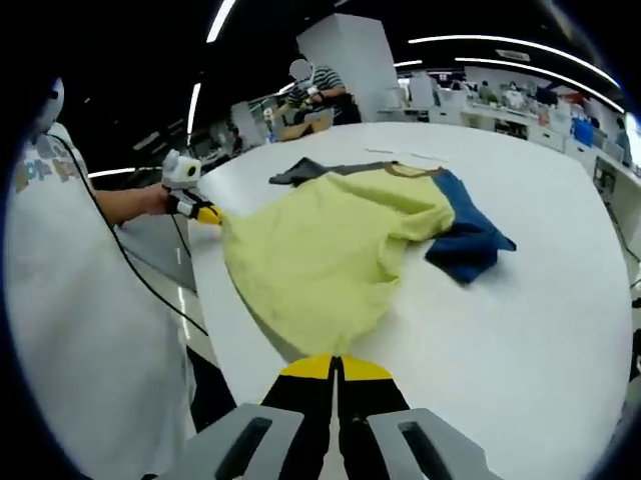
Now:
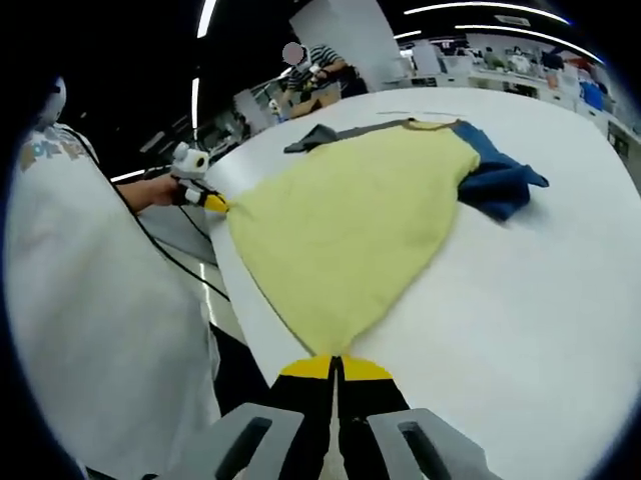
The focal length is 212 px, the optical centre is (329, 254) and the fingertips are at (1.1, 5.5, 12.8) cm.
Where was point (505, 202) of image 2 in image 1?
[470, 267]
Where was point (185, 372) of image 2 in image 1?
[165, 394]
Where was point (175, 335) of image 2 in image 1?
[157, 358]
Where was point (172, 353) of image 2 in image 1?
[154, 375]
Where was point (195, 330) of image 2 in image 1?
[174, 354]
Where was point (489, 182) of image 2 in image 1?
[457, 247]
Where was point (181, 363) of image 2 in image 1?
[162, 385]
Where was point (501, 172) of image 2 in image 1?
[471, 236]
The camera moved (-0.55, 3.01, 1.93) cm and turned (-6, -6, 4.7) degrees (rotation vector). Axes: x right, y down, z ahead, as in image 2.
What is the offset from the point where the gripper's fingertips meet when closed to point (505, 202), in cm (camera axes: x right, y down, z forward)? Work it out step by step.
Same point in image 1: (470, 267)
Lens distortion: too large to triangulate
Depth ~ 13.8 cm
Right of the camera ~ 15.7 cm
Down from the camera ~ -4.7 cm
Offset = (right, down, depth) - fingertips = (15.7, -4.7, 13.8) - (1.1, 5.5, 12.8) = (14.6, -10.2, 1.0) cm
Would closing now pinch that exact spot? no
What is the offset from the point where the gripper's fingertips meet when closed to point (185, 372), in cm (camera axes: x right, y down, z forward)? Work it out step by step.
Same point in image 1: (165, 394)
Lens distortion: too large to triangulate
Depth ~ 16.2 cm
Right of the camera ~ -15.5 cm
Down from the camera ~ 12.7 cm
Offset = (right, down, depth) - fingertips = (-15.5, 12.7, 16.2) - (1.1, 5.5, 12.8) = (-16.6, 7.2, 3.4) cm
Would closing now pinch that exact spot? no
